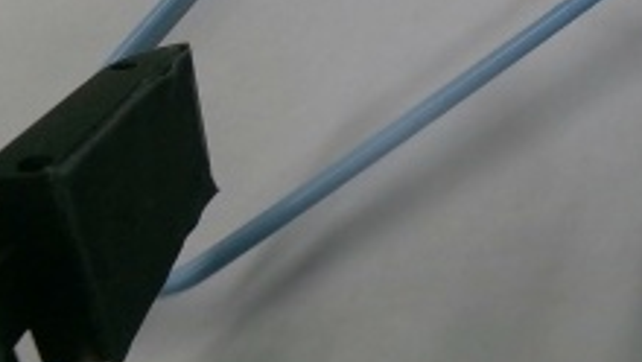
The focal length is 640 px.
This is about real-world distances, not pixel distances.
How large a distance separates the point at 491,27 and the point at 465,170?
3.9 centimetres

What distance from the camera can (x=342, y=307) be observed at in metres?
0.128

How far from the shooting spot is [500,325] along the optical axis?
0.408 feet

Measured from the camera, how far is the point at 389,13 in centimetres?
15.2

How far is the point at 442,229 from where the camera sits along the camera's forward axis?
13.2cm

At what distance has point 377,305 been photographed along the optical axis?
128mm

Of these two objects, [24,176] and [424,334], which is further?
[424,334]

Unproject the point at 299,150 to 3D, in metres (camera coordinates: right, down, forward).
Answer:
(-0.004, -0.007, 0.141)

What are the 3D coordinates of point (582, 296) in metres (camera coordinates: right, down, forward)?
(0.053, 0.024, 0.125)

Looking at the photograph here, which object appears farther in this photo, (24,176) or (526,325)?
(526,325)

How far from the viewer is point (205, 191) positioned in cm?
10.6

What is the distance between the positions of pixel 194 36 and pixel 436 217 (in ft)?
0.235

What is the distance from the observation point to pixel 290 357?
12.6cm

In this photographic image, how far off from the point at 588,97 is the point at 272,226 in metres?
0.077

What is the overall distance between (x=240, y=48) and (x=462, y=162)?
5.9cm

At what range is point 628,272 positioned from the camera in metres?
0.125

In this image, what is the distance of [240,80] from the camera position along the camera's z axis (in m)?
0.149

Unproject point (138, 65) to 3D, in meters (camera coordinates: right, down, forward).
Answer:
(-0.026, -0.017, 0.096)

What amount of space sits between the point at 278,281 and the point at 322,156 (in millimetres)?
29

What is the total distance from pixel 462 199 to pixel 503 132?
19 mm
